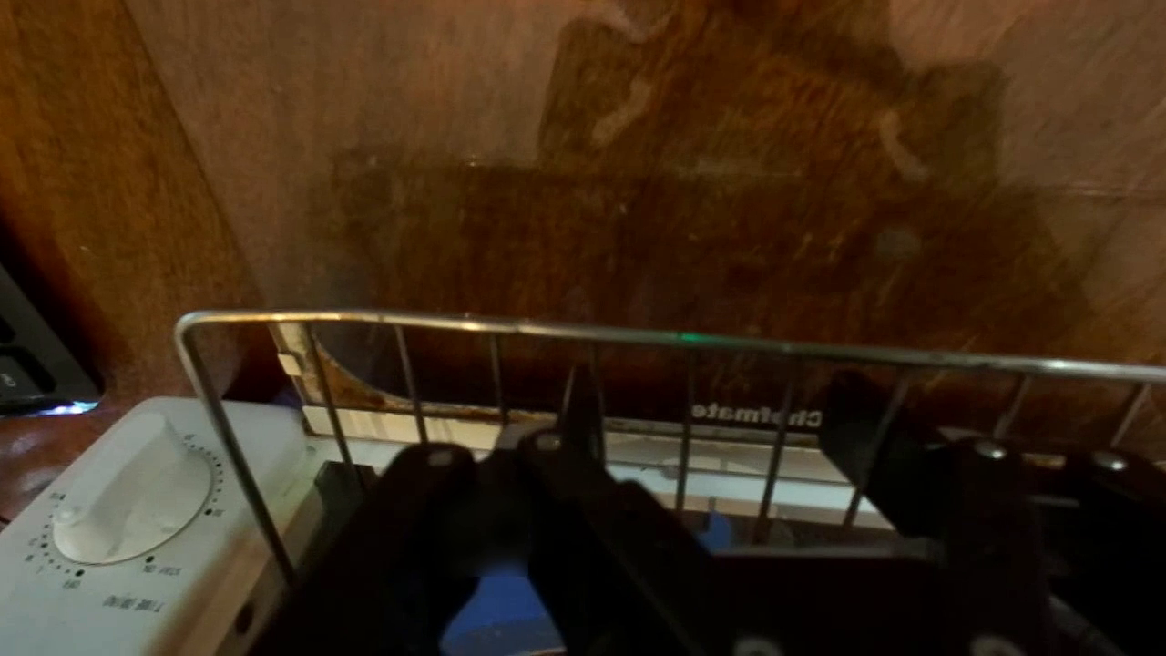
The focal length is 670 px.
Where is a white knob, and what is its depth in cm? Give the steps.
Position in the image: (135, 497)
Endpoints: (90, 461), (165, 539)
Size in pixels = sqrt((165 - 90)**2 + (539 - 461)**2) = 108 px
Physical size ~ 3.0 cm
Distance = focal length * physical size / size in pixels = 670 * 3.0 / 108 = 18.6 cm
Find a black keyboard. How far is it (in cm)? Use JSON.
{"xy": [46, 384], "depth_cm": 24.6}
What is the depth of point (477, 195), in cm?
18.9
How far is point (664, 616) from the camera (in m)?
0.074
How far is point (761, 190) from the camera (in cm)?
17.7
